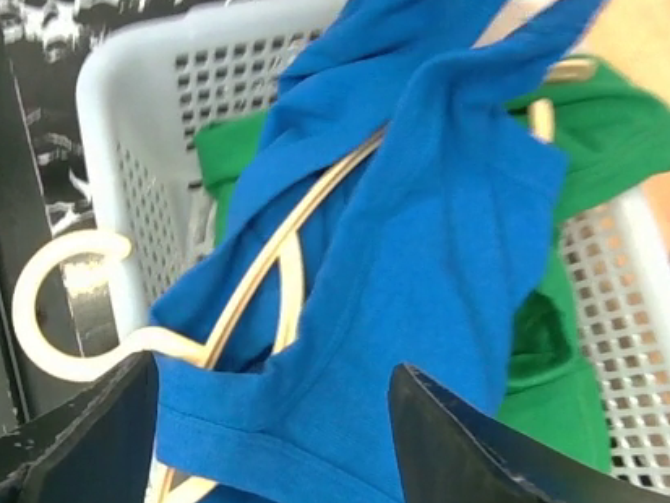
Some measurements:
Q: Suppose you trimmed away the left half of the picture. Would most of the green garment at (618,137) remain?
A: Yes.
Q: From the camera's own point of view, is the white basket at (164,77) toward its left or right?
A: Left.
